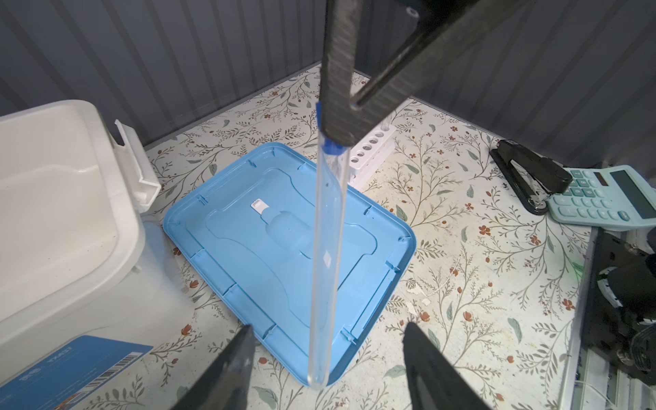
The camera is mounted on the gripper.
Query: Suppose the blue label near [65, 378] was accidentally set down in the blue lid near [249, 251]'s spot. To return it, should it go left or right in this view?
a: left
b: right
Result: a
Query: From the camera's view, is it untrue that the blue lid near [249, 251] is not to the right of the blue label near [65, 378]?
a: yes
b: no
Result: a
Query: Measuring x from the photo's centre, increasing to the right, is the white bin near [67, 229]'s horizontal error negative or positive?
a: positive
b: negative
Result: b
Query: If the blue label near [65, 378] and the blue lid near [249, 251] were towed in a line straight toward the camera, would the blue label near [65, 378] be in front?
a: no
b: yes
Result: b
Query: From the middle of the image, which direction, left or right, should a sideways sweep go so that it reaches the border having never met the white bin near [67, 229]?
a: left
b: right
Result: b
